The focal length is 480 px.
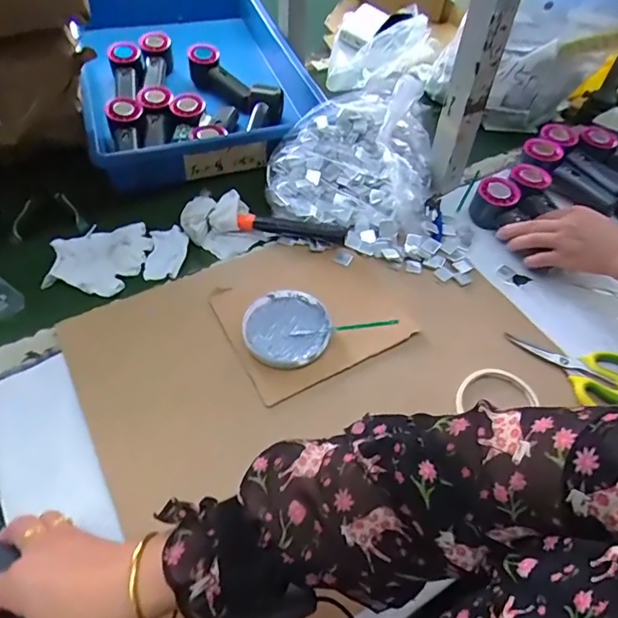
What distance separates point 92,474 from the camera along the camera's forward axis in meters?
0.464

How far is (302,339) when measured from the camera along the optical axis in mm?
557

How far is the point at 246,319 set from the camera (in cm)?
56.3

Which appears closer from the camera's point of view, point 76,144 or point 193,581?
point 193,581

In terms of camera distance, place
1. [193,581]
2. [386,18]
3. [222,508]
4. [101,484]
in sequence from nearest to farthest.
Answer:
[193,581], [222,508], [101,484], [386,18]

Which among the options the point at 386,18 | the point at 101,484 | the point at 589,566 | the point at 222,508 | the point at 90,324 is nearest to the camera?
the point at 589,566

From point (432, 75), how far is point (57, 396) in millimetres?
873

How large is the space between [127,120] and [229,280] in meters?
0.367

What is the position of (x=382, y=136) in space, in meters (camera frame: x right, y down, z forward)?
(0.110, -0.259, 0.722)

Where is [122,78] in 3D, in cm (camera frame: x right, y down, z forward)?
(-33.4, -41.3, 86.2)

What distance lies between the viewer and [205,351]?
1.831ft

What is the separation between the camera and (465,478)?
30.1 cm

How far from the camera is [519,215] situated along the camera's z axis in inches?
25.99

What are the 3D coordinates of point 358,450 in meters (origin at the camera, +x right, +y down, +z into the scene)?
(0.033, 0.095, 0.322)

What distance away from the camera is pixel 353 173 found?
2.323 feet

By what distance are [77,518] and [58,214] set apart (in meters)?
0.456

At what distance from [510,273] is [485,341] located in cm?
12.9

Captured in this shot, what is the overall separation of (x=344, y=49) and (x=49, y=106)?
0.615 meters

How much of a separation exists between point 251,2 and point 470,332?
883 mm

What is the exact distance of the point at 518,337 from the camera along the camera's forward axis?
57.8cm

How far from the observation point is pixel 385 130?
0.729 metres

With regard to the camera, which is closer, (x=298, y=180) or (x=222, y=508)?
(x=222, y=508)

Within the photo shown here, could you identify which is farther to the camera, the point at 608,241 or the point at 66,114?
the point at 66,114
